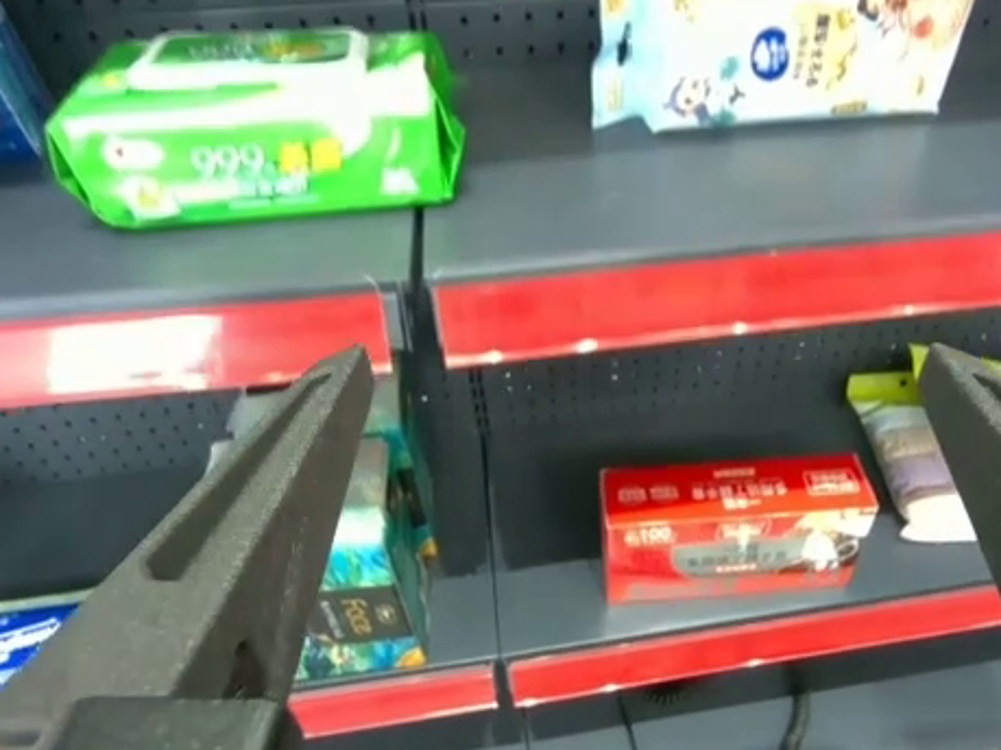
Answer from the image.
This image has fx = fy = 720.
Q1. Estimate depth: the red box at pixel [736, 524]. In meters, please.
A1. 0.615m

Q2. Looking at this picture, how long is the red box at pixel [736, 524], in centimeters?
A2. 23.8cm

